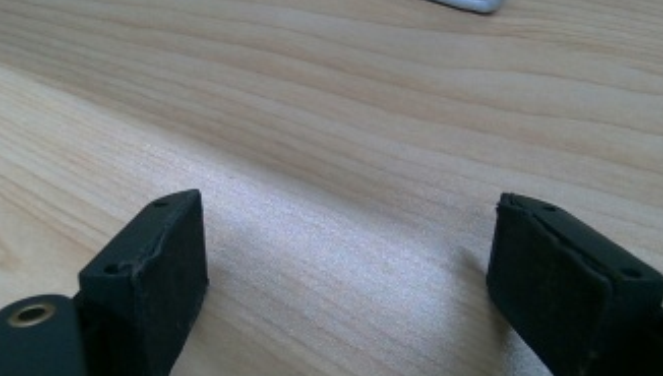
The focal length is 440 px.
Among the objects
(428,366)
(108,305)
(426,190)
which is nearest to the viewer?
(108,305)

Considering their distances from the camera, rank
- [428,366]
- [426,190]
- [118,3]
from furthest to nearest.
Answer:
1. [118,3]
2. [426,190]
3. [428,366]

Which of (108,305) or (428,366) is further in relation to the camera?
(428,366)

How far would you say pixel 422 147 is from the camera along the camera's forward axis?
0.126 m

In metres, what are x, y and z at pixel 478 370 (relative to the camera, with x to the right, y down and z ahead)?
(0.032, 0.040, 0.096)

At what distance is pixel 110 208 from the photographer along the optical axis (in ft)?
0.368

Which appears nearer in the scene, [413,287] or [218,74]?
[413,287]

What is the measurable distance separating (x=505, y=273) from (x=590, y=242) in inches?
0.71

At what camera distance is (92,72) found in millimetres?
136

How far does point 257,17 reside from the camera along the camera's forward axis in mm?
151

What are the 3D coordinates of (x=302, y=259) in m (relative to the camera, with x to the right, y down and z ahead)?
(-0.007, 0.017, 0.107)

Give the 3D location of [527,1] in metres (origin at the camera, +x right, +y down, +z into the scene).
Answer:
(0.069, -0.066, 0.161)

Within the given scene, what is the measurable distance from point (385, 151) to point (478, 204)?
0.094 ft

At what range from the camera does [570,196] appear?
12.0 cm

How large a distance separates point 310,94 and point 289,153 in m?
0.022

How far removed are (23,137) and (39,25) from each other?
47mm

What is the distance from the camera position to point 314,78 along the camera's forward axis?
138 mm

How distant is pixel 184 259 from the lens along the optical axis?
0.259 ft

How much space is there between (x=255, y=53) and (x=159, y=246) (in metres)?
0.090

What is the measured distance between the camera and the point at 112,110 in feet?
0.421

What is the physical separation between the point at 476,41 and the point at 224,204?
0.322 feet

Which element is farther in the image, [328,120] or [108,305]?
[328,120]

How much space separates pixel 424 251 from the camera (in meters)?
0.110
